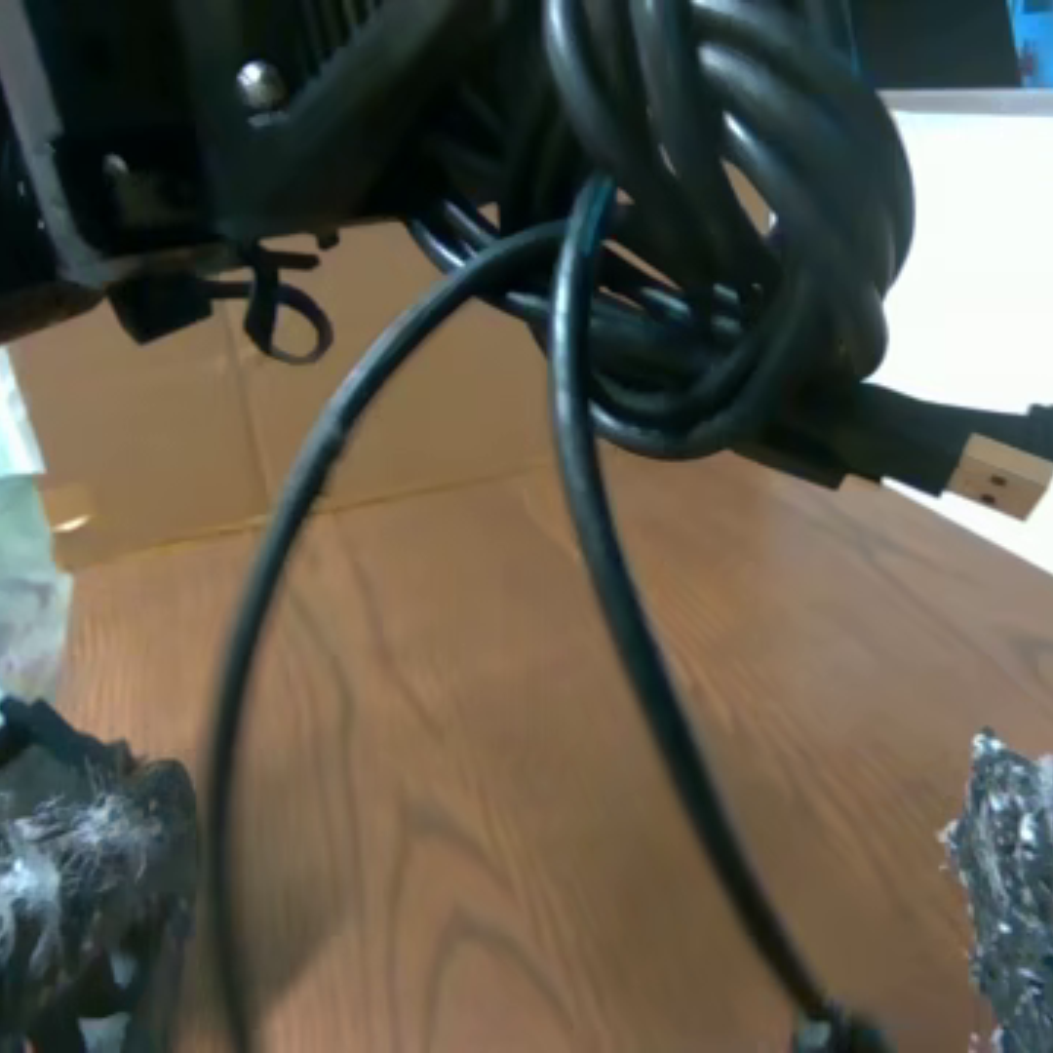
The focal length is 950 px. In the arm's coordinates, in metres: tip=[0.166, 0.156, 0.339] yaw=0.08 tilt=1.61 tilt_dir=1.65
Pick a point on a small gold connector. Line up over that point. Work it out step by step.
Small gold connector: at (1001, 478)
Spot straight below the gripper: below the picture
Gap right in the picture: about 0.063 m
Gap up in the picture: about 0.052 m
Picture right, in the arm's axes = (cos(yaw), sin(yaw)) = (cos(0.08), sin(0.08)) = (0.997, 0.080)
Picture up, in the arm's axes = (-sin(yaw), cos(yaw)) = (-0.080, 0.997)
Move = gap right * picture right + gap up * picture up = 0.063 * (0.997, 0.080) + 0.052 * (-0.080, 0.997) = (0.059, 0.057) m
Goal = tip + move = (0.166, 0.156) + (0.059, 0.057) = (0.225, 0.213) m
Length of the move = sqrt(0.059^2 + 0.057^2) = 0.082 m
Lined up before moving (within 0.02 m)? 0.082 >= 0.02, so no
